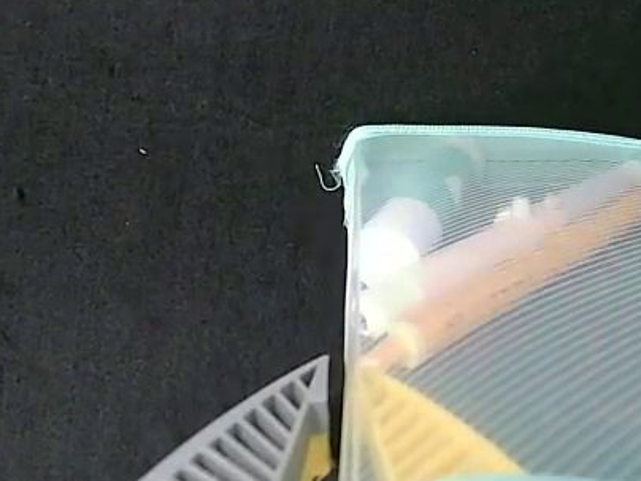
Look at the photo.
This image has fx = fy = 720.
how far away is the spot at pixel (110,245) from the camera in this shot About 250 mm
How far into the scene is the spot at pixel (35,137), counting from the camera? About 246 mm
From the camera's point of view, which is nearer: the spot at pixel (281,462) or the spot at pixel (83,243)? The spot at pixel (281,462)
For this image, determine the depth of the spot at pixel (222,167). About 244 mm
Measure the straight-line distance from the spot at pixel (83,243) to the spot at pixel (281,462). About 167 mm
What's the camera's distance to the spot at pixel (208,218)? About 247 mm
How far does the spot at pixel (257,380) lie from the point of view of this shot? About 254 mm
